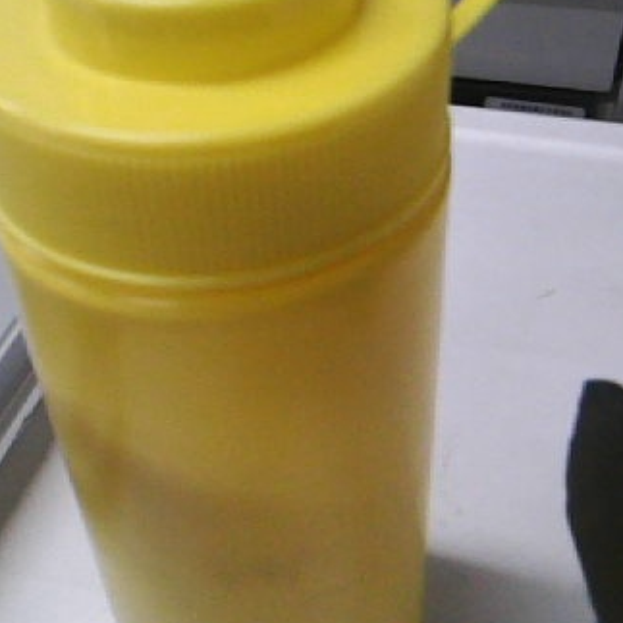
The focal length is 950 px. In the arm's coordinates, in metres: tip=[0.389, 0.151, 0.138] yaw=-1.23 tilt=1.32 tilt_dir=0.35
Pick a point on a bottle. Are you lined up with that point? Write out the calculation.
Bottle: at (207, 76)
Where the gripper would land if it went straight down: (292, 458)
Offset right in the image ≈ -0.006 m
Offset up in the image ≈ 0.011 m
Image right, in the arm's axes = (cos(yaw), sin(yaw)) = (cos(-1.23), sin(-1.23)) = (0.334, -0.942)
Image up, in the arm's axes = (-sin(yaw), cos(yaw)) = (0.942, 0.334)
Move = offset right × image right + offset up × image up = -0.006 × (0.334, -0.942) + 0.011 × (0.942, 0.334) = (0.008, 0.009) m
New position = tip + move = (0.389, 0.151) + (0.008, 0.009) = (0.397, 0.160) m
Length of the move = √(0.008² + 0.009²) = 0.012 m
Lined up (within 0.02 m)? 0.012 < 0.02, so yes
